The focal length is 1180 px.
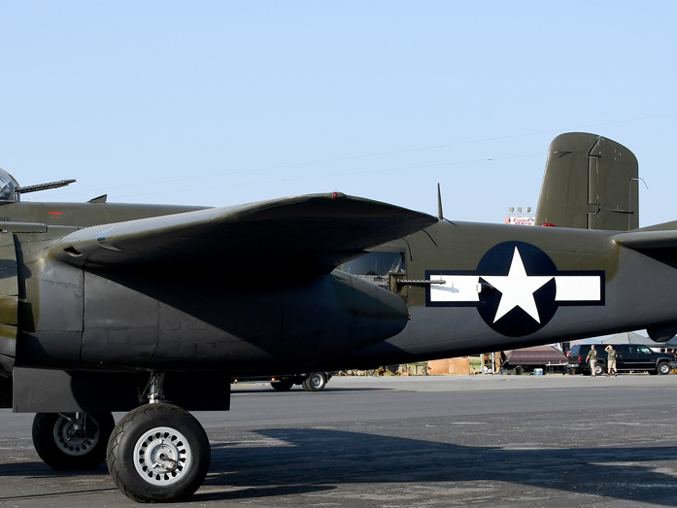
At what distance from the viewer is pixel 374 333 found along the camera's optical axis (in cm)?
1419

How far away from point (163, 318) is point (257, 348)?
1188 mm

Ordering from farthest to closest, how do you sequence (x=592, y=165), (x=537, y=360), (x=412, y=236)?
(x=537, y=360) → (x=592, y=165) → (x=412, y=236)

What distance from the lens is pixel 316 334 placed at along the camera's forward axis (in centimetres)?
1378

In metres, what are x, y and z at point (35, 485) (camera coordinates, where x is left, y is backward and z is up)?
(3.74, -14.19, -2.86)

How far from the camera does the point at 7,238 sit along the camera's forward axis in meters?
12.8

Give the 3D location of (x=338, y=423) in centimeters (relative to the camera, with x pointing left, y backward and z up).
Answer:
(1, -2574, -370)

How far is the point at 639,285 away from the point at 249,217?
7.31 metres

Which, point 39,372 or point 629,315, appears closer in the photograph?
point 39,372

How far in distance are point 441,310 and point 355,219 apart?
4.30m

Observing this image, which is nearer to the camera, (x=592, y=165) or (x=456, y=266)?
(x=456, y=266)

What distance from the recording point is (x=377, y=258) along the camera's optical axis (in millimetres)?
15230

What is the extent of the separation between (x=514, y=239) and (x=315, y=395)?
973 inches

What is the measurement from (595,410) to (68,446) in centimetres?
1802

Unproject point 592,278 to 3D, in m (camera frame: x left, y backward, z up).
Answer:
(-3.39, -16.13, -0.33)

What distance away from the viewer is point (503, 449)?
1950 centimetres

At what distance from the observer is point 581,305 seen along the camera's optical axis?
16.0 metres

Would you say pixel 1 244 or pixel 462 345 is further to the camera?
pixel 462 345

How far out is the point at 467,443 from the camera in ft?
67.5

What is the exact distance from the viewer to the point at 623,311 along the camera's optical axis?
1625 cm

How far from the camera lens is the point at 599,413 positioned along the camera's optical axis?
29411mm

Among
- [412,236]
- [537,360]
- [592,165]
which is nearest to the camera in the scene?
[412,236]

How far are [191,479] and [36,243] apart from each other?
3.16 meters
